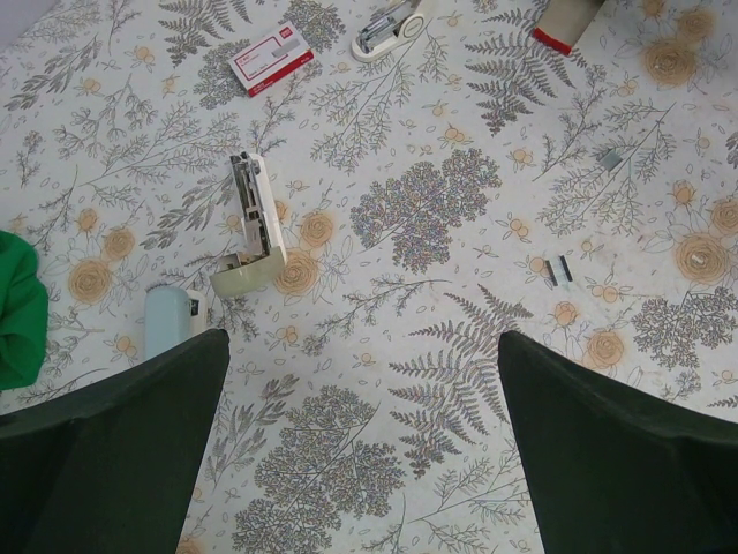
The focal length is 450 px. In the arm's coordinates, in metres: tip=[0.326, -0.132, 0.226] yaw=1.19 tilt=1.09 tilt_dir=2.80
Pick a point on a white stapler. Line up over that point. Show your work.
White stapler: pixel (251, 266)
Going straight down, the gripper lands at: (385, 363)
Offset right in the image ≈ -0.074 m
Offset up in the image ≈ 0.052 m
Image right, in the arm's axes = (cos(yaw), sin(yaw)) = (cos(1.19), sin(1.19)) = (0.372, 0.928)
Image up, in the arm's axes = (-sin(yaw), cos(yaw)) = (-0.928, 0.372)
Move = offset right * image right + offset up * image up = -0.074 * (0.372, 0.928) + 0.052 * (-0.928, 0.372) = (-0.076, -0.049) m
New position = tip + move = (0.326, -0.132) + (-0.076, -0.049) = (0.250, -0.181) m
Distance to move = sqrt((-0.076)^2 + (-0.049)^2) = 0.090 m
Lined up before the move (within 0.02 m)? 0.090 >= 0.02, so no
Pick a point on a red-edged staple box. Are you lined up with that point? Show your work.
Red-edged staple box: pixel (283, 51)
Going straight down, the gripper lands at: (385, 363)
Offset right in the image ≈ -0.087 m
Offset up in the image ≈ 0.271 m
Image right, in the arm's axes = (cos(yaw), sin(yaw)) = (cos(1.19), sin(1.19)) = (0.372, 0.928)
Image up, in the arm's axes = (-sin(yaw), cos(yaw)) = (-0.928, 0.372)
Move = offset right * image right + offset up * image up = -0.087 * (0.372, 0.928) + 0.271 * (-0.928, 0.372) = (-0.284, 0.020) m
New position = tip + move = (0.326, -0.132) + (-0.284, 0.020) = (0.042, -0.112) m
Distance to move = sqrt((-0.284)^2 + 0.020^2) = 0.285 m
Lined up (within 0.02 m)? 0.285 >= 0.02, so no
